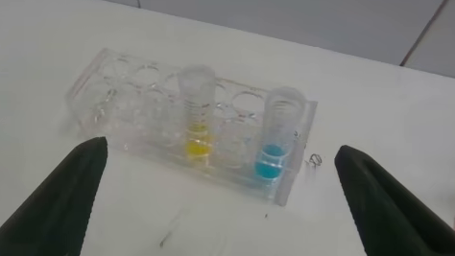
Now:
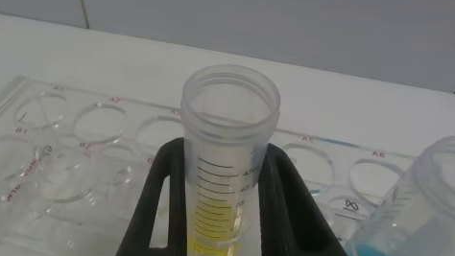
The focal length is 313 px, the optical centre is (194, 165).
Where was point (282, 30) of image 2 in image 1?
[274, 14]
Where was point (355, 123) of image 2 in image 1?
[314, 83]
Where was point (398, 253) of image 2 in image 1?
[271, 138]
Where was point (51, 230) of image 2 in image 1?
[118, 133]
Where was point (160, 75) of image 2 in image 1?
[187, 44]
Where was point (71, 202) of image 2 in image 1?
[129, 119]
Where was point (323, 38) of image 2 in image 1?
[302, 21]
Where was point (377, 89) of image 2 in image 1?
[340, 59]
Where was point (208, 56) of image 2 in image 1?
[223, 30]
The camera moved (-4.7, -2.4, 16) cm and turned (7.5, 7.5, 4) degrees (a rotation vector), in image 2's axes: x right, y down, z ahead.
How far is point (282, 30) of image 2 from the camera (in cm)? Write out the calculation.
Match in image 1: (274, 14)
Lens distortion: small
With the camera's turn undone = (274, 14) rotated by (-7.5, -7.5, -4) degrees = (220, 61)
Shift in x = 220 - 282 = -62 px
Pixels from centre = 220 - 194 = 26 px
Depth = (focal length * move right - pixels from centre * move ahead) / shift = (313 * (-4.7) - 26 * 16) / (-62) = (-1471.1 - 416) / (-62) = -1887.1 / (-62) = 30.4 cm
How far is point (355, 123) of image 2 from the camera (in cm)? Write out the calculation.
Match in image 1: (314, 83)
Lens distortion: small
With the camera's turn undone = (314, 83) rotated by (-7.5, -7.5, -4) degrees = (262, 122)
Shift in x = 262 - 355 = -93 px
Pixels from centre = 262 - 194 = 68 px
Depth = (focal length * move right - pixels from centre * move ahead) / shift = (313 * (-4.7) - 68 * 16) / (-93) = (-1471.1 - 1088) / (-93) = -2559.1 / (-93) = 27.5 cm
